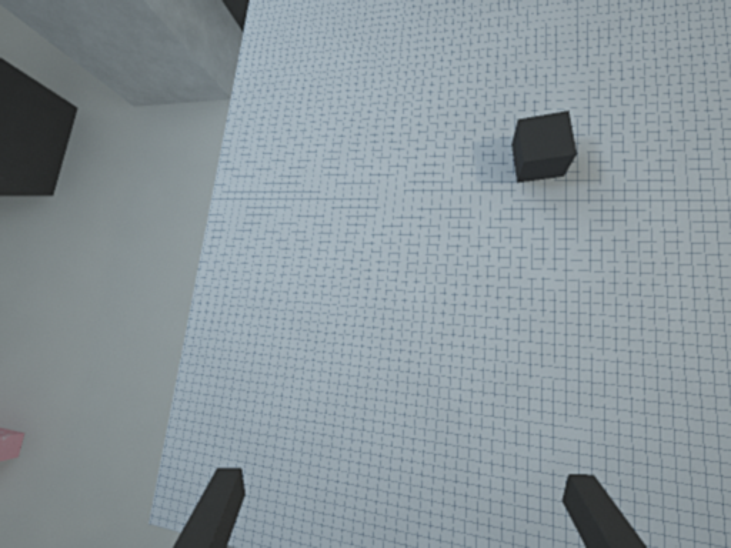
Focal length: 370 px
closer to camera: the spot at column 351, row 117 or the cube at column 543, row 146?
the cube at column 543, row 146

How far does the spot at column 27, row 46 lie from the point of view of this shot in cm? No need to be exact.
192 centimetres

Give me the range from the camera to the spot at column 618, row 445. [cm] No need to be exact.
32 centimetres

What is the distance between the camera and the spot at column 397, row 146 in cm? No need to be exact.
44 centimetres

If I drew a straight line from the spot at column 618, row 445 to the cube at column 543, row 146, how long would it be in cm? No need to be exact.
28 centimetres

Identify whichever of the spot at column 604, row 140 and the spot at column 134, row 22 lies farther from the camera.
the spot at column 134, row 22

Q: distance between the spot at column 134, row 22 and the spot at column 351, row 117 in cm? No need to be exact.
117 centimetres

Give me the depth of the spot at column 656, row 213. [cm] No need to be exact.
36 centimetres

